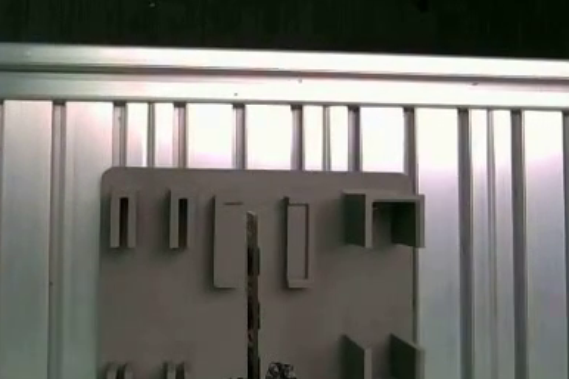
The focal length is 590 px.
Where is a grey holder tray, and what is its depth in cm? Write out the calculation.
Location: (339, 233)
Endpoints: (99, 312), (413, 315)
Span in pixels = √((413 - 99)² + (315 - 312)²) = 314 px
Actual span ≈ 20.8 cm
Distance from the camera = focal length · actual span / span in pixels = 590 · 20.8 / 314 = 39.1 cm
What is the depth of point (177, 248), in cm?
37.1
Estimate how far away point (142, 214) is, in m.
0.375
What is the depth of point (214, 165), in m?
0.387
